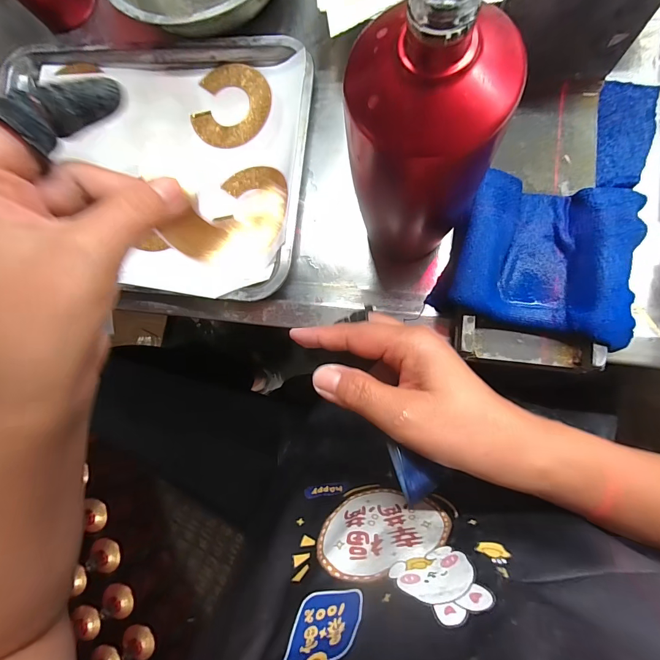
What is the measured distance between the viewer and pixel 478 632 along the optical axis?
0.144m

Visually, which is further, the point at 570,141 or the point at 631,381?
the point at 631,381

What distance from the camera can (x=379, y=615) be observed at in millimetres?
167

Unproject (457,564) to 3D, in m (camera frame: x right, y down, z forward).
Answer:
(0.066, 0.122, 0.185)

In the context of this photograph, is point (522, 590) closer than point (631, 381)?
Yes

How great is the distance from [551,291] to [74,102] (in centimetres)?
31.3

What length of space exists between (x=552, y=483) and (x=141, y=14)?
48.4 centimetres

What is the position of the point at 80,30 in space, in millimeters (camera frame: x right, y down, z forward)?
(-285, -342, 406)

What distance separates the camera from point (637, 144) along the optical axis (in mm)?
300

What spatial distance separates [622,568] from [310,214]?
1.054 feet

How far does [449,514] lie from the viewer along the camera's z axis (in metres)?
0.234

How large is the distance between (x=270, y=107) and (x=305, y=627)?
0.408 meters

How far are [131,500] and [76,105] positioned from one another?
942 mm

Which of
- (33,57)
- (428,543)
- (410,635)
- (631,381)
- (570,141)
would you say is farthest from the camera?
(631,381)

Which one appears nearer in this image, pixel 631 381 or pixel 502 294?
pixel 502 294

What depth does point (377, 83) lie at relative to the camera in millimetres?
153

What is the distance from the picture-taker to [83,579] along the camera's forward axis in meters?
0.814

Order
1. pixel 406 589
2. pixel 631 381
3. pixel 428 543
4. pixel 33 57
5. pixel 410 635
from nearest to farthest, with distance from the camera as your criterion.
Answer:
1. pixel 410 635
2. pixel 406 589
3. pixel 428 543
4. pixel 33 57
5. pixel 631 381

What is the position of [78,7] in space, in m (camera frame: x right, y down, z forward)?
(-0.281, -0.360, 0.397)

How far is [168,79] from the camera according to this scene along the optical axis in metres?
0.372

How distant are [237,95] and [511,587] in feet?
1.440

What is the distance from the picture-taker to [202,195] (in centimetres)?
35.0

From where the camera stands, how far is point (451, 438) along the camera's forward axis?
0.583ft
